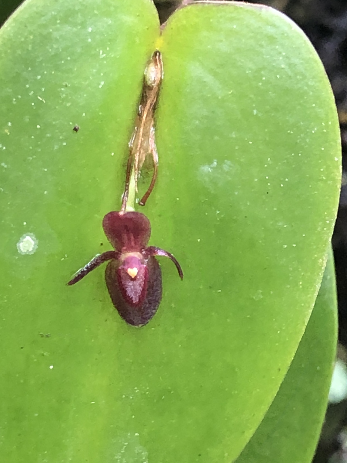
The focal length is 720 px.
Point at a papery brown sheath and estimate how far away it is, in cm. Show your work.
Location: (145, 129)
Opposite edges: (124, 209), (156, 50)
Size in pixels = sqrt((156 - 124)**2 + (209 - 50)**2) = 162 px
True size ~ 1.7 cm
Distance = focal length * true size / size in pixels = 720 * 1.7 / 162 = 7.6 cm
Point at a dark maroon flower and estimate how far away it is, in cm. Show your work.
Location: (130, 266)
Opposite edges: (121, 212), (140, 326)
Size in pixels = sqrt((140 - 121)**2 + (326 - 212)**2) = 116 px
True size ~ 1.2 cm
Distance = focal length * true size / size in pixels = 720 * 1.2 / 116 = 7.4 cm
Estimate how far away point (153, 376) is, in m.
0.08
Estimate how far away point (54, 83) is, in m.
0.07
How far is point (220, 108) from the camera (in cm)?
7.5
